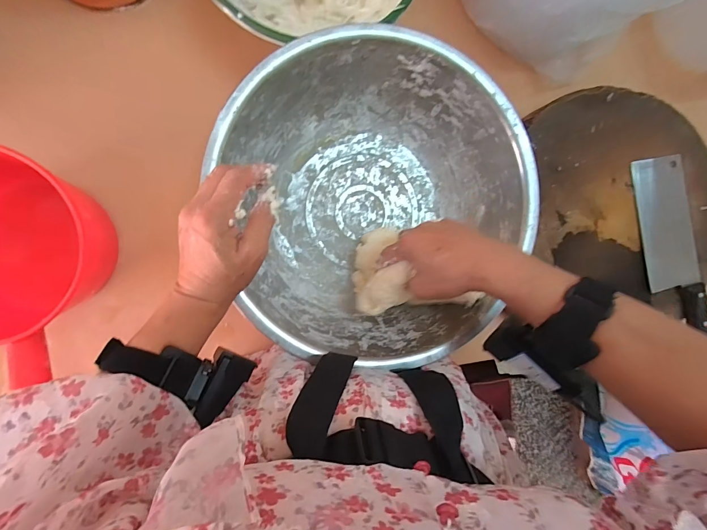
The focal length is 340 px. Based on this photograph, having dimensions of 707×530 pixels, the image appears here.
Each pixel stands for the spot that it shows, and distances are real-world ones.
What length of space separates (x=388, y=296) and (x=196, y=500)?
0.252 metres

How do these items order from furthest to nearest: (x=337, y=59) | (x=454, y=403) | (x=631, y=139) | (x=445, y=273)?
(x=631, y=139)
(x=337, y=59)
(x=445, y=273)
(x=454, y=403)

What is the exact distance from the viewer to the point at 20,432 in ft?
0.619

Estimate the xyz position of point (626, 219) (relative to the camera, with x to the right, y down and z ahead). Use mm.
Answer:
(377, -62, 470)

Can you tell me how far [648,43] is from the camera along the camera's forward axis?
1.543ft

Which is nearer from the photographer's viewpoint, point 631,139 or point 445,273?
point 445,273

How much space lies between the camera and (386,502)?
0.155 m

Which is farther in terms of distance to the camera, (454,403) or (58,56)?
(58,56)

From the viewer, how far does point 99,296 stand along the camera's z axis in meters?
0.404

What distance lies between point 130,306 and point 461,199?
0.437m

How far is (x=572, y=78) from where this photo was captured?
1.524 feet

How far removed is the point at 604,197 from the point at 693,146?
0.503 feet

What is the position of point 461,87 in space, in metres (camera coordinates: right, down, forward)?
(0.117, -0.193, 0.369)

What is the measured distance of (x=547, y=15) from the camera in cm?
38.5

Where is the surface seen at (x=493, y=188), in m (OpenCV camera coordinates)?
(0.170, -0.093, 0.413)

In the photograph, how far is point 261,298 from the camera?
0.354 m

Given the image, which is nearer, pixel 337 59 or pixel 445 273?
pixel 445 273

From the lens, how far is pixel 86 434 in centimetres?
18.1

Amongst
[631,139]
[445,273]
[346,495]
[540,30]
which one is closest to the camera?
[346,495]

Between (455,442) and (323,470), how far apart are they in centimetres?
10.6

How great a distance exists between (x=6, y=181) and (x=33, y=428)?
0.362 meters

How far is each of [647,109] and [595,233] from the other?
182 mm

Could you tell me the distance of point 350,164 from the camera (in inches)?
17.30
